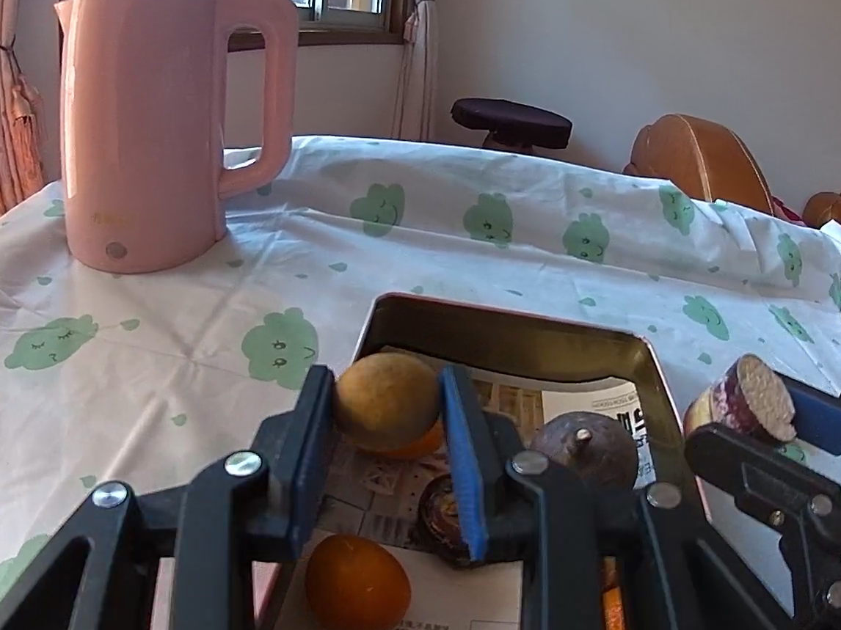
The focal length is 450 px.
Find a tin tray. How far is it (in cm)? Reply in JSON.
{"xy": [656, 372], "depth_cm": 18.9}
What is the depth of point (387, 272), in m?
0.323
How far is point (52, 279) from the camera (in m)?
0.268
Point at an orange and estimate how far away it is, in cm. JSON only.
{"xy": [357, 581], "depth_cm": 11.1}
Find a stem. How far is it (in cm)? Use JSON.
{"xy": [583, 435], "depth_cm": 14.7}
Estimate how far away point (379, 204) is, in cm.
38.5
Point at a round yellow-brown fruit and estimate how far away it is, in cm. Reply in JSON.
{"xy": [386, 401], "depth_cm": 10.5}
